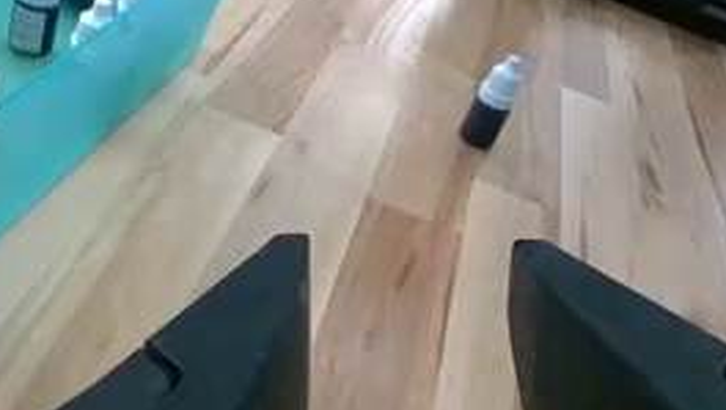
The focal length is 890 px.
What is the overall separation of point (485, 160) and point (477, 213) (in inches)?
1.99

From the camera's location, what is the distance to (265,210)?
0.36 m

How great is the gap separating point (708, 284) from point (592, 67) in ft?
0.70

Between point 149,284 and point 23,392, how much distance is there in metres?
0.06

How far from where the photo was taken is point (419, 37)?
543 millimetres

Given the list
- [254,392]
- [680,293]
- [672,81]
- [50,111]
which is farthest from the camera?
[672,81]

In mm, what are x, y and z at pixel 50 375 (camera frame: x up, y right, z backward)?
(-49, -91, -261)

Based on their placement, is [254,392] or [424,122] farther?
[424,122]

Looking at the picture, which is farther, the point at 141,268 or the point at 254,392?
the point at 141,268

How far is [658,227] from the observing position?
0.46 meters

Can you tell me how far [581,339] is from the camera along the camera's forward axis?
0.277 feet

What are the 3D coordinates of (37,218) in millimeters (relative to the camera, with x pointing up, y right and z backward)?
(-5, -114, -311)

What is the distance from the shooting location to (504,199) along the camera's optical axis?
425 millimetres

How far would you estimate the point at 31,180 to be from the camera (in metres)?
0.30

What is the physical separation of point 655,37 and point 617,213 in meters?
0.29

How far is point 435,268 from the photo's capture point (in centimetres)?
36.6

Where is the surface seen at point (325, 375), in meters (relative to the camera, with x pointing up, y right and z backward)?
(-0.056, -0.013, -0.302)

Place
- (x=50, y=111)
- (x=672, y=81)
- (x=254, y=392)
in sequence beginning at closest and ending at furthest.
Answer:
(x=254, y=392), (x=50, y=111), (x=672, y=81)

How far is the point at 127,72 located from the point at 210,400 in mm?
297

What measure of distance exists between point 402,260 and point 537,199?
0.334 feet

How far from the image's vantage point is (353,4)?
0.55 m

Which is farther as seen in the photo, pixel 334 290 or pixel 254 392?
pixel 334 290

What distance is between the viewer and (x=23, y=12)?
38.3 cm
